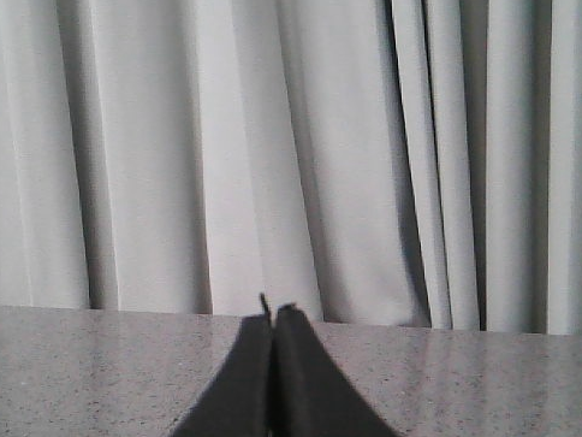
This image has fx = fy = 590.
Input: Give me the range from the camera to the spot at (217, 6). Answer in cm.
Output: Its depth is about 63.6 cm.
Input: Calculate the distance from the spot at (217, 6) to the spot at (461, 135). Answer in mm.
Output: Around 295 mm.
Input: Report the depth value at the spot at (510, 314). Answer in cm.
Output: Approximately 61.7 cm.
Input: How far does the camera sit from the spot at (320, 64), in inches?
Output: Maybe 25.8 in.
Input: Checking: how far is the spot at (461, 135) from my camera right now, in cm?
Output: Depth: 60.2 cm.
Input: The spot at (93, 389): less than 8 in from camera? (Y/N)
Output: N
